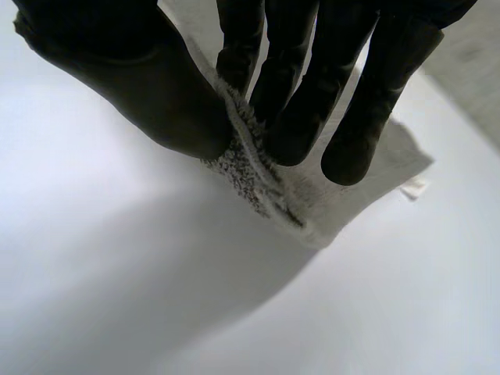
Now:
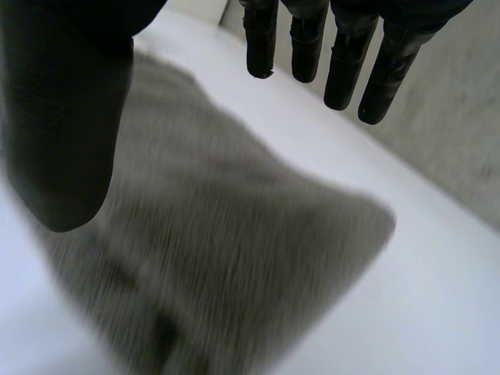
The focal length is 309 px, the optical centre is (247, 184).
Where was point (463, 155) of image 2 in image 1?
[453, 34]
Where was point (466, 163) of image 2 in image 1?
[453, 44]
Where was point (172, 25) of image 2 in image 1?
out of view
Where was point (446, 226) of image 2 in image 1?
[406, 97]
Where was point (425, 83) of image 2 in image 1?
out of view
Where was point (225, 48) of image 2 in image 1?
out of view
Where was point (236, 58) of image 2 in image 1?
out of view
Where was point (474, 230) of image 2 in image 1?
[437, 107]
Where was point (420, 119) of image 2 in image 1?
out of view
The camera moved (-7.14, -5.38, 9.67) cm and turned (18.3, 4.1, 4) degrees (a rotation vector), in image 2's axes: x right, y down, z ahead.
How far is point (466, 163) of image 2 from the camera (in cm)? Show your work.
Same point in image 1: (453, 44)
Lens distortion: small
Without the rotation = (453, 44) rotated by (-18.3, -4.1, -4) degrees = (401, 143)
Parallax in x = 401 - 466 = -65 px
Pixels from centre = 401 - 247 = 154 px
Depth = (focal length * move right - pixels from centre * move ahead) / parallax = (309 * (-7.14) - 154 * 9.67) / (-65) = (-2206.26 - 1489.18) / (-65) = -3695.44 / (-65) = 56.9 cm
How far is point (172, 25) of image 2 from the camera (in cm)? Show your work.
Same point in image 1: out of view, so can't triangulate
Depth ~ 67.0 cm
